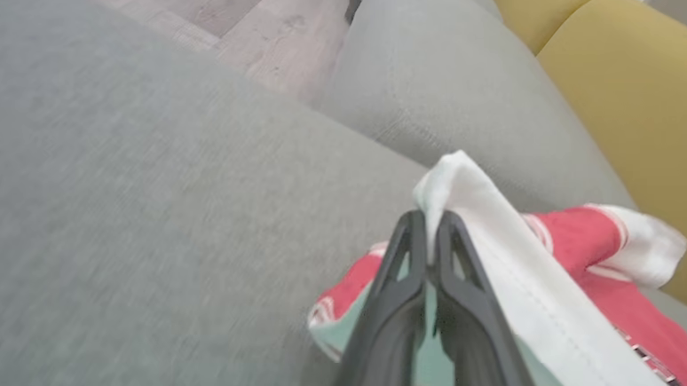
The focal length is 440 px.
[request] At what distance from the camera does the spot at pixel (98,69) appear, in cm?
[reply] 24.2
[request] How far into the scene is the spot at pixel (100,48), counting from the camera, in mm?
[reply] 259
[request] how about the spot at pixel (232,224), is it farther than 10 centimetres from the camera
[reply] Yes.
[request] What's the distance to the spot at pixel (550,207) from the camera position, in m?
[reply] 0.535
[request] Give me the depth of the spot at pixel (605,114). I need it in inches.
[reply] 38.2
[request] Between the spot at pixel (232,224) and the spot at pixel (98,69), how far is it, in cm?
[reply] 11.5
